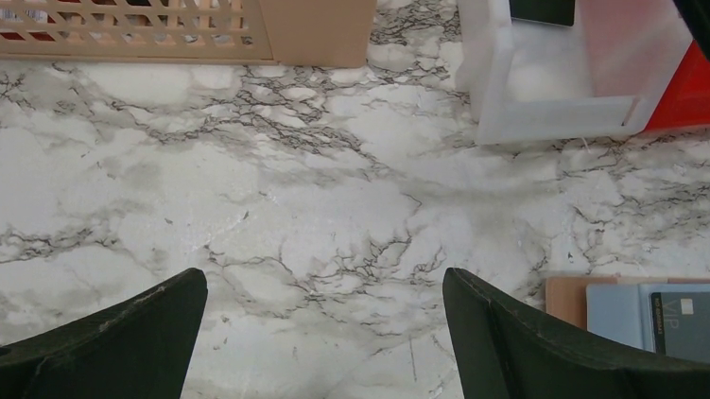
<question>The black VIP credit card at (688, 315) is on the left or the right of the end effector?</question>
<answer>right</answer>
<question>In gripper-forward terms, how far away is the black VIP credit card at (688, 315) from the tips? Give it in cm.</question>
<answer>5.5</answer>
